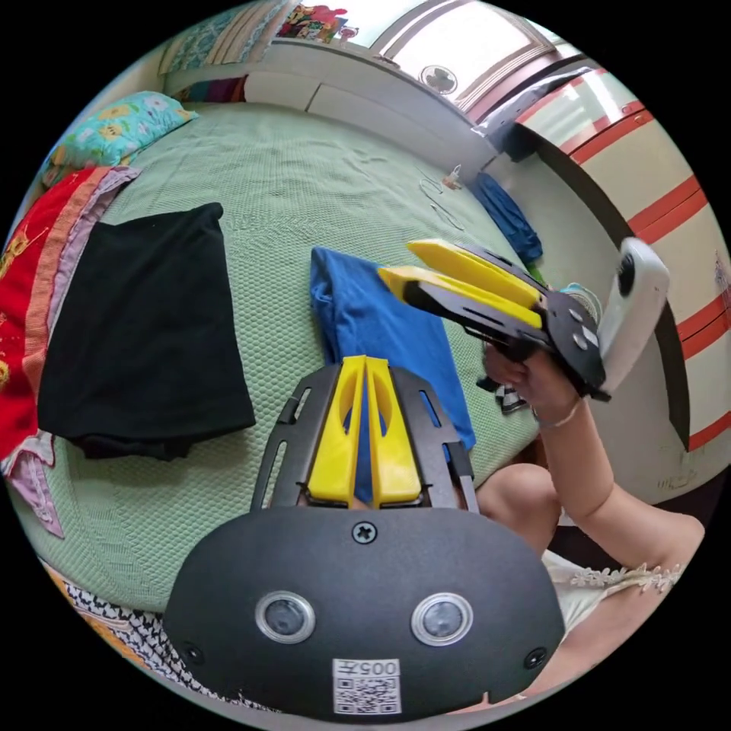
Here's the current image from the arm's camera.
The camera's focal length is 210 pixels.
Compare pixel (327,246) with pixel (271,260): which one is closer to the camera?
pixel (271,260)
Compare pixel (325,239) with pixel (432,232): which one is closer to the camera?
pixel (325,239)
Compare pixel (244,318) with pixel (212,493): which one is closer to the camera?
pixel (212,493)
Check: pixel (311,308) nearer than 14 cm to camera?
No.
Between pixel (432,232) and pixel (325,239), how far is it (cm)? Number only.
44.0
I need the actual distance from pixel (271,260) to pixel (311,308), not the on-screen one. [cm] Number only.
11.3
